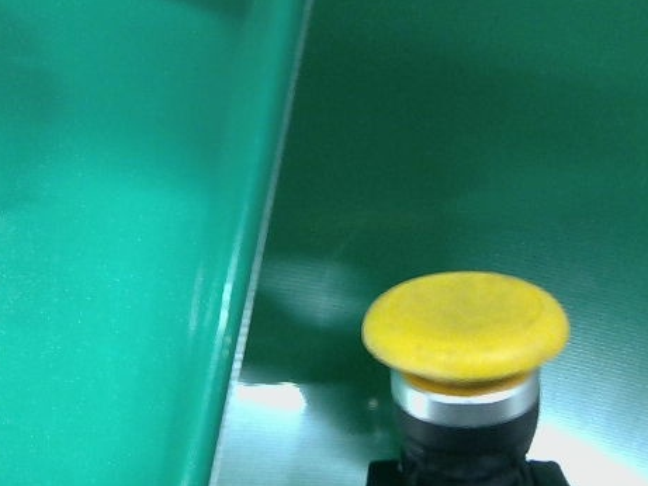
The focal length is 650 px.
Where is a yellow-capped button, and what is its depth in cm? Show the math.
Location: (450, 329)
Opposite edges: (363, 335), (567, 320)
Apparent size = √((567 − 363)² + (335 − 320)²) = 205 px
Physical size ≈ 4.1 cm
Distance from the camera = focal length × physical size ÷ apparent size = 650 × 4.1 ÷ 205 = 13.0 cm
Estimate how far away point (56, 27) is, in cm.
19.6
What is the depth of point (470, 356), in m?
0.120
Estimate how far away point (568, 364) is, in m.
0.174
